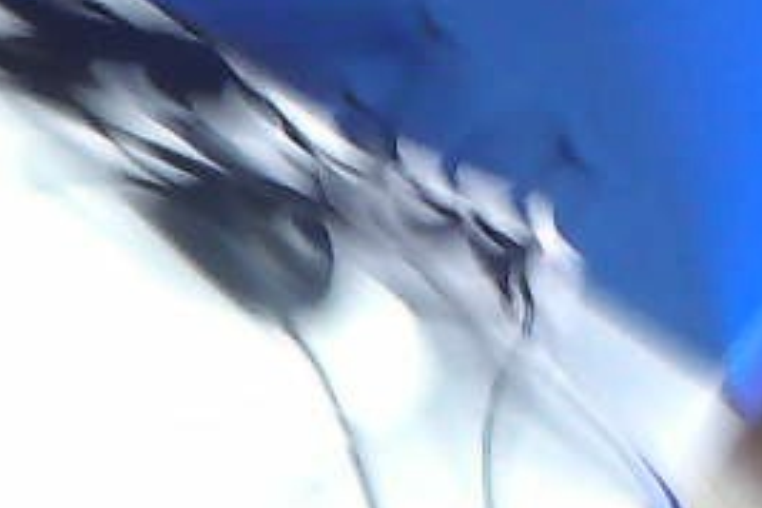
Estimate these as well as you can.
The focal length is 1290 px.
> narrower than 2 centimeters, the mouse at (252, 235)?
no
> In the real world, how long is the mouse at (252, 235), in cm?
7.7 centimeters
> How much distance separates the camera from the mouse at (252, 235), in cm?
53.8 centimeters
